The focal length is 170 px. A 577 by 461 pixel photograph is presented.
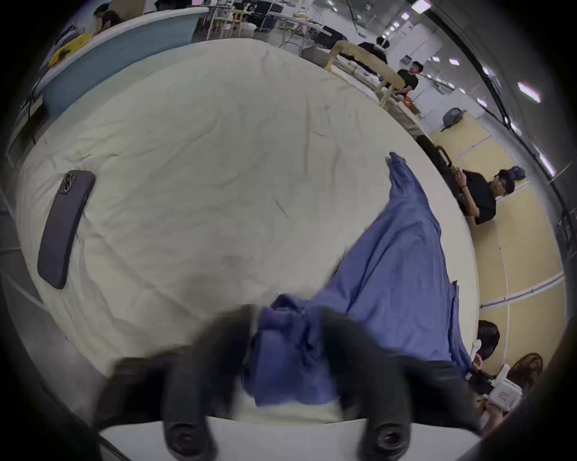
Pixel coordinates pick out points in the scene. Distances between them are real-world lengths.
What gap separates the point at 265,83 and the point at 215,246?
0.353 metres

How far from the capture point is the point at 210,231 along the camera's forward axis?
15.2 cm

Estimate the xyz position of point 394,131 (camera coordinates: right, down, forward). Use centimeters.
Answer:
(42.1, -40.0, 52.3)

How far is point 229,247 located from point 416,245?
0.318m

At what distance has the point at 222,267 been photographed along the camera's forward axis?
0.146 metres

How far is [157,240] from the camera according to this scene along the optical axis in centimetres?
12.8

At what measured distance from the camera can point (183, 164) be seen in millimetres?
159

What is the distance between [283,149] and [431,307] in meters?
0.386

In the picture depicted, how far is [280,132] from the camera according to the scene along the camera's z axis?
231 mm

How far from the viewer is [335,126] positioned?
0.304 metres

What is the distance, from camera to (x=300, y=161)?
0.226 metres

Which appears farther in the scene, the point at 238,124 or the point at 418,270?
the point at 418,270

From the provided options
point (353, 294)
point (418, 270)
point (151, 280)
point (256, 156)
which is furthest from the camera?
point (418, 270)

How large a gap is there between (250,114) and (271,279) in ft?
0.789

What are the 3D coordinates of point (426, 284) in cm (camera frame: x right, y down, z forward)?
(26.1, 10.2, 24.4)

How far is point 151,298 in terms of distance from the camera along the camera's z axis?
0.111 metres

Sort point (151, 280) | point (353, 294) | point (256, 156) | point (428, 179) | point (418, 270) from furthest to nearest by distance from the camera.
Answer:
point (428, 179), point (418, 270), point (256, 156), point (353, 294), point (151, 280)

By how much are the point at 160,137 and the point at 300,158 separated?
0.192 metres

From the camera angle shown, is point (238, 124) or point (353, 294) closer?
point (353, 294)

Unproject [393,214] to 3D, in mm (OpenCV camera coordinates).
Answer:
(185, -29, 264)

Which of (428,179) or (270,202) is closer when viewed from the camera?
(270,202)

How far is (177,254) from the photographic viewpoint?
0.133 metres

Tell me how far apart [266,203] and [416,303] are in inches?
11.46
